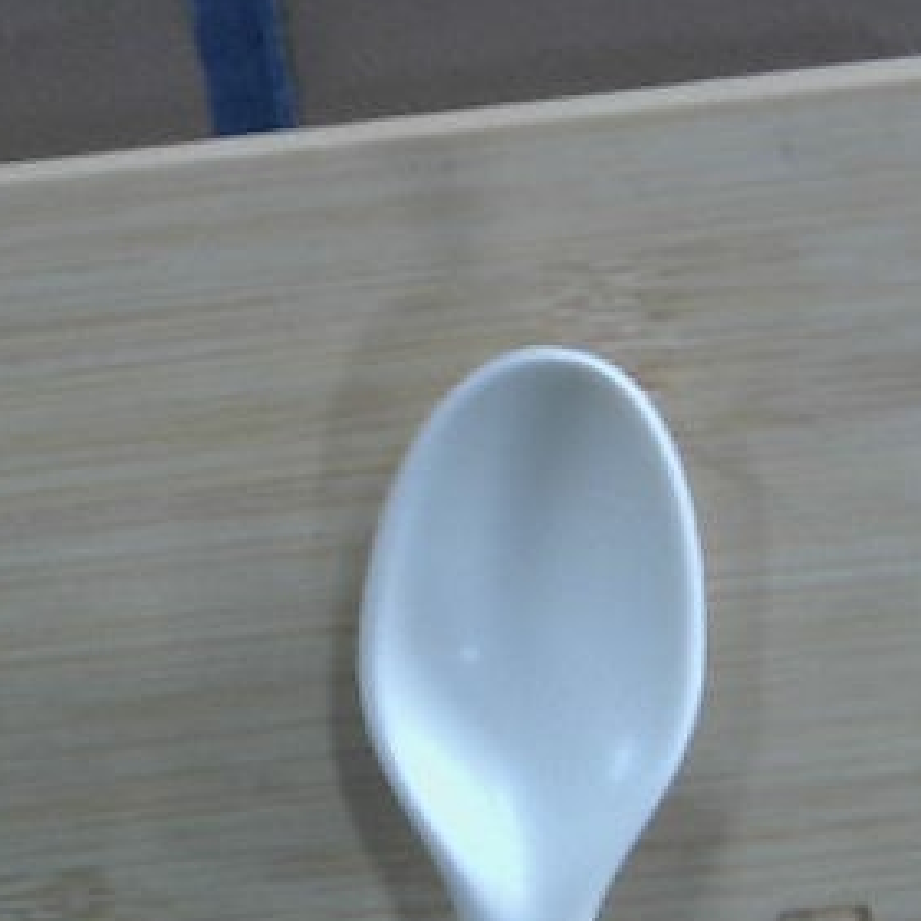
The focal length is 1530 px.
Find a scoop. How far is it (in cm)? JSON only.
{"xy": [527, 656], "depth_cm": 14.7}
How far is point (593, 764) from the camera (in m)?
0.147
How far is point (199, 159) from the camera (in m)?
0.151
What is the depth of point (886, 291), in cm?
15.2
